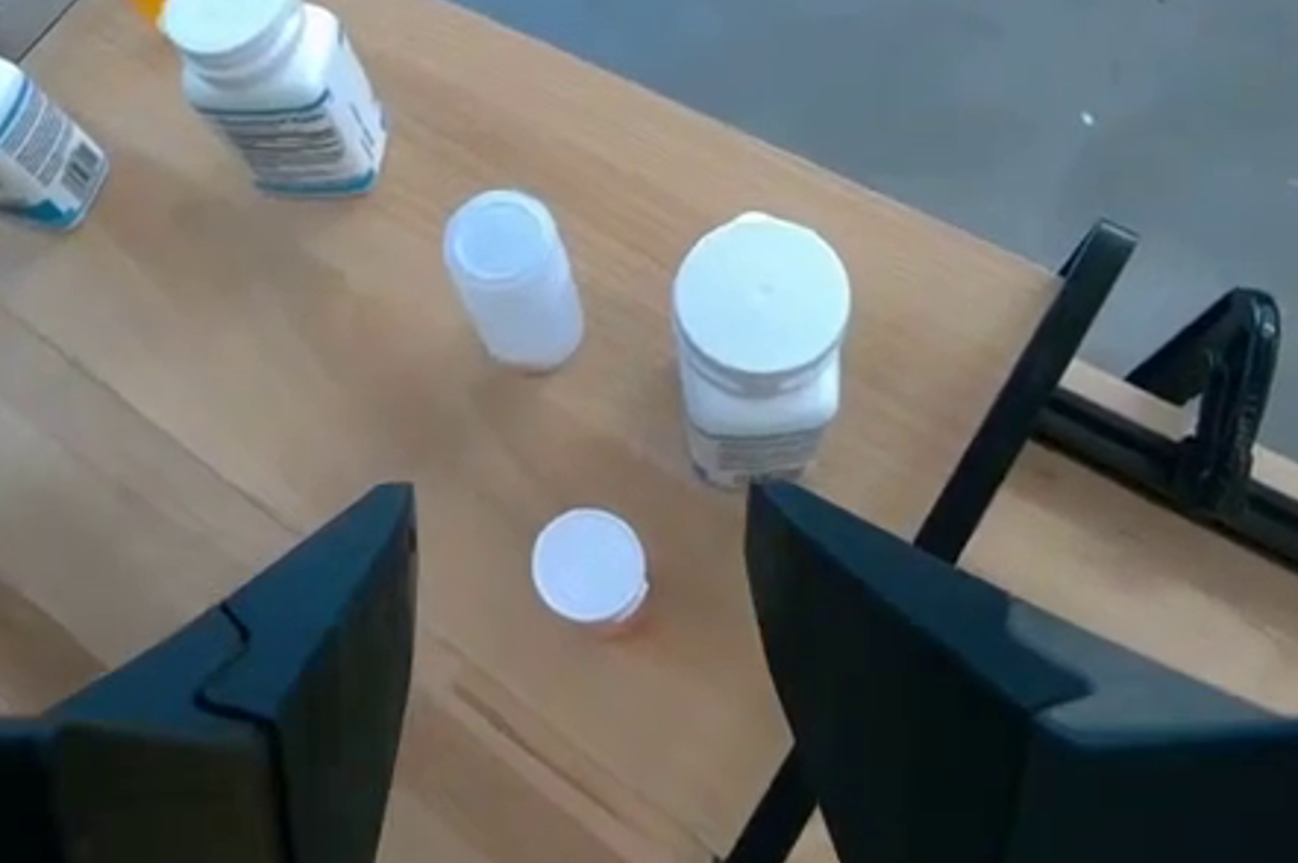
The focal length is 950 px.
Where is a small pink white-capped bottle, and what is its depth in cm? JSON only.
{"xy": [588, 570], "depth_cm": 22.1}
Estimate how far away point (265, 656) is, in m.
0.065
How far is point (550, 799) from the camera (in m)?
0.260
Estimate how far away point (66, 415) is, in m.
0.506
